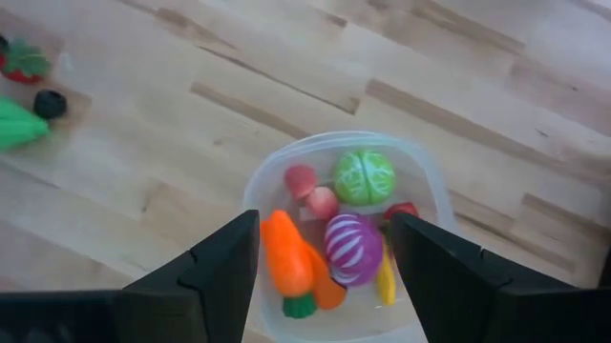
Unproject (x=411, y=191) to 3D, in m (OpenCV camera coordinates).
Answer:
(0.103, 0.019, 0.296)

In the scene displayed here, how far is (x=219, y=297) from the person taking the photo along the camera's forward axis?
0.064 metres

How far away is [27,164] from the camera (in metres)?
0.287

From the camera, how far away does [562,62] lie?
0.313m

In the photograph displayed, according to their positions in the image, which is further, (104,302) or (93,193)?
(93,193)

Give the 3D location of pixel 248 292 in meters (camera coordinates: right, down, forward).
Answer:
(-0.016, 0.034, 0.088)

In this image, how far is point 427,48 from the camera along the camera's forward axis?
30.8 cm

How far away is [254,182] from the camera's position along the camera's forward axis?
0.956 feet

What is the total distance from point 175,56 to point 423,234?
0.296 meters

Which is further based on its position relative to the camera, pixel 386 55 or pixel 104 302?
pixel 386 55

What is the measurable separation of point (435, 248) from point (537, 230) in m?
0.296

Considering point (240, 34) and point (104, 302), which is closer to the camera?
point (104, 302)

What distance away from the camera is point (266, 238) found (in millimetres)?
253

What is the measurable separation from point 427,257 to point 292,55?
26.3 centimetres

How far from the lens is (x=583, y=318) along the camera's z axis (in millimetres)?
43

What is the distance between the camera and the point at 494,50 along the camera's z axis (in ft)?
1.019

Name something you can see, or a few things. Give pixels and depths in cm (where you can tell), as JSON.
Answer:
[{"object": "green cabbage", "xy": [364, 178], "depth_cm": 24.8}, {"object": "orange carrot", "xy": [284, 259], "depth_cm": 24.3}, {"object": "clear round tupperware", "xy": [258, 186]}]

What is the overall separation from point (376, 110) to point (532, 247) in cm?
20.1
